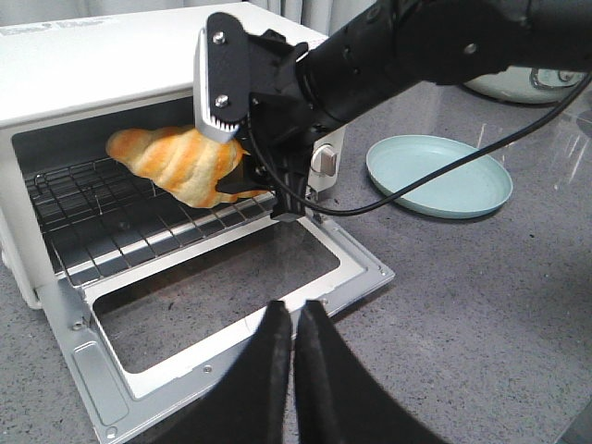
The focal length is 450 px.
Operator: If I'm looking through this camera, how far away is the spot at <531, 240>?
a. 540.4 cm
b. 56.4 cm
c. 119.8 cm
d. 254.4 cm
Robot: b.
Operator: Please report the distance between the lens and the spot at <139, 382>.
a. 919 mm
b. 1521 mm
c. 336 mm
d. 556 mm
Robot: c.
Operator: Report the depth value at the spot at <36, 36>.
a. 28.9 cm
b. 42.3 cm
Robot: b.
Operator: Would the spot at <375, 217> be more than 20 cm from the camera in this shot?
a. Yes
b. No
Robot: a.
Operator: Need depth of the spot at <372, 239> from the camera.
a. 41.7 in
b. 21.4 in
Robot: b.
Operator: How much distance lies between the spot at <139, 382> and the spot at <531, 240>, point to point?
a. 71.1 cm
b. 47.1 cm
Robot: b.
